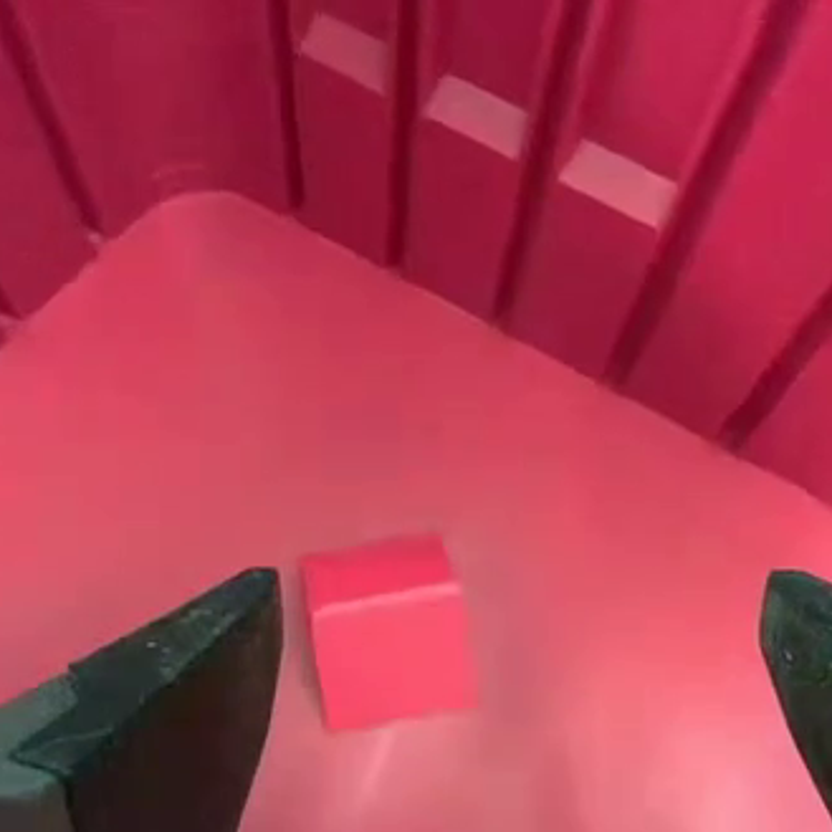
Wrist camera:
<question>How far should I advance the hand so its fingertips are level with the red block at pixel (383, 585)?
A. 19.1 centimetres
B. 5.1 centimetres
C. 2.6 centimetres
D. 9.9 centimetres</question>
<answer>B.</answer>
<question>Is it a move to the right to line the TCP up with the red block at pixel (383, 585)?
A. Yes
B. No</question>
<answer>B.</answer>
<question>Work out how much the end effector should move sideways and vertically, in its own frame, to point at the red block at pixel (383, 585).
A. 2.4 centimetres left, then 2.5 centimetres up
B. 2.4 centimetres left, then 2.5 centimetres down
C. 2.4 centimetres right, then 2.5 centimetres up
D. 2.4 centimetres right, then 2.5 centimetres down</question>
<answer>B.</answer>
